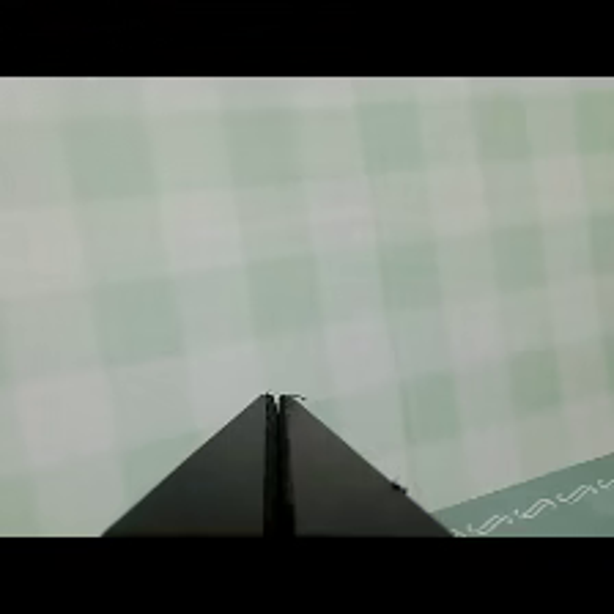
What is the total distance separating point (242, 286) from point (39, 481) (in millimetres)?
132

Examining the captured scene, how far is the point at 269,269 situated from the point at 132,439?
10.8cm

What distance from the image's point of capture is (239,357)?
33.4cm

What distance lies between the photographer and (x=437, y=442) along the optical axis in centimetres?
37.7

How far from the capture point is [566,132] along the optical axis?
16.22 inches

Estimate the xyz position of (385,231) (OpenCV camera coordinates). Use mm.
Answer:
(55, -48, 364)

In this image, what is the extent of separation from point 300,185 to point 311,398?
113mm

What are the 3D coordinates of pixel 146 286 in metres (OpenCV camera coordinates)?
(-0.067, -0.015, 0.316)

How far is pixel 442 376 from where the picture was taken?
14.90 inches

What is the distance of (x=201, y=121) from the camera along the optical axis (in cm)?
32.6

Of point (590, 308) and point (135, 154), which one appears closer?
point (135, 154)

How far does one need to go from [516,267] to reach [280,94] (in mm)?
175

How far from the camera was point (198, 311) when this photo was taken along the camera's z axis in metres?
0.33

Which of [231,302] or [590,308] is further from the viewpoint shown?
[590,308]

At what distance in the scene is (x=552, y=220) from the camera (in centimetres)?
40.8

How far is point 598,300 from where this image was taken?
0.42 meters

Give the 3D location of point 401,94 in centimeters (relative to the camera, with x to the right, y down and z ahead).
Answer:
(6.4, -12.5, 36.8)

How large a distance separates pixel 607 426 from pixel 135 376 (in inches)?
11.94

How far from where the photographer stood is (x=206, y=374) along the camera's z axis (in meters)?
0.33

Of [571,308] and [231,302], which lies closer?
[231,302]

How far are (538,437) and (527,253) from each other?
11.3 centimetres
